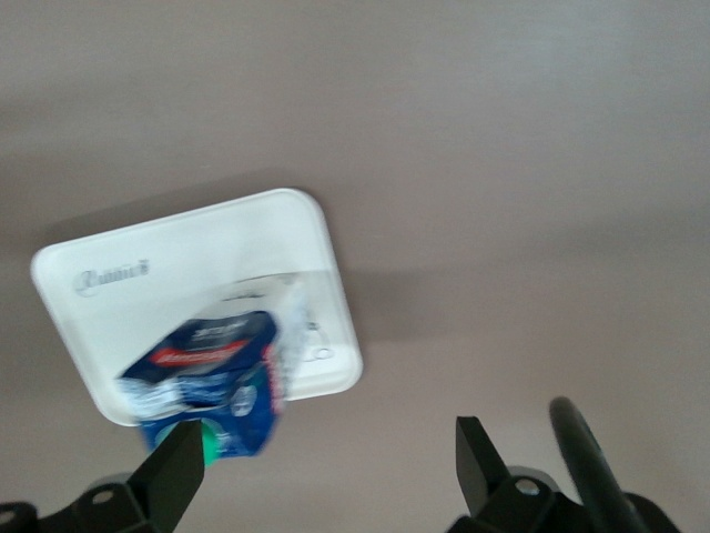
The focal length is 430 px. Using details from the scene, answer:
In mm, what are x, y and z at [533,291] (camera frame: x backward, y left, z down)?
(-421, -172, 23)

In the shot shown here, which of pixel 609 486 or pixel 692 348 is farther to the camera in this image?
pixel 692 348

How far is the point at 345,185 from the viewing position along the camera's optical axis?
0.40 metres

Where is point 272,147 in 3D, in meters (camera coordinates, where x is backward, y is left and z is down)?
(-0.389, 0.077, -0.110)

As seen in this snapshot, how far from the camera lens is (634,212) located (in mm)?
389

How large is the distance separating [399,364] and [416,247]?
0.431ft

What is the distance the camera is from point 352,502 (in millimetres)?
525

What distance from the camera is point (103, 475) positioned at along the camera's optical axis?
1.738 ft

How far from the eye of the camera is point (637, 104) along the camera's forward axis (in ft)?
1.18

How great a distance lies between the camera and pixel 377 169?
0.39 metres

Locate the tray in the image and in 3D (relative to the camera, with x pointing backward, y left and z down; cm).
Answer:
(166, 278), at (-42.7, 19.0, 1.0)

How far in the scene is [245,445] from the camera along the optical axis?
25.1 centimetres

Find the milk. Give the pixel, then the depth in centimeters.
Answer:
(211,378), 25.3 centimeters

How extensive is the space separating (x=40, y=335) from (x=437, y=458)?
463 mm

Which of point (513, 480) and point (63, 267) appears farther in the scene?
point (63, 267)

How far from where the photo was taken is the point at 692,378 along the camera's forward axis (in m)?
0.44

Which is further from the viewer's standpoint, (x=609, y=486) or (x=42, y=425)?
(x=42, y=425)

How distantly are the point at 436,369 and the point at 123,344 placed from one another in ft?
1.10

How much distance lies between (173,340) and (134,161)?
0.19 metres
